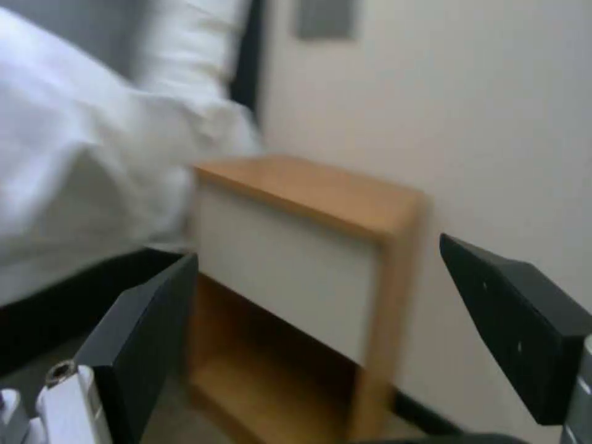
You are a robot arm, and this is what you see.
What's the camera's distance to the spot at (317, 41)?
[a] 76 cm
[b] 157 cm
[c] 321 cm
a
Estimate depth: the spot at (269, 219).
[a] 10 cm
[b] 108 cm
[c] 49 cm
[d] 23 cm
c
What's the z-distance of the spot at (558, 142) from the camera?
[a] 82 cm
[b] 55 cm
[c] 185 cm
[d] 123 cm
b
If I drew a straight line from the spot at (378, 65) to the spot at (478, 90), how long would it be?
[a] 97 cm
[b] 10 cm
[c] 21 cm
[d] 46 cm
c
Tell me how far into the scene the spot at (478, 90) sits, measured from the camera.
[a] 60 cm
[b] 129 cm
a
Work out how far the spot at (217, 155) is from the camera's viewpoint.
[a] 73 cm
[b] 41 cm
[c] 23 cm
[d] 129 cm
a
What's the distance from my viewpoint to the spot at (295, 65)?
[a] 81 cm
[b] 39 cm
a
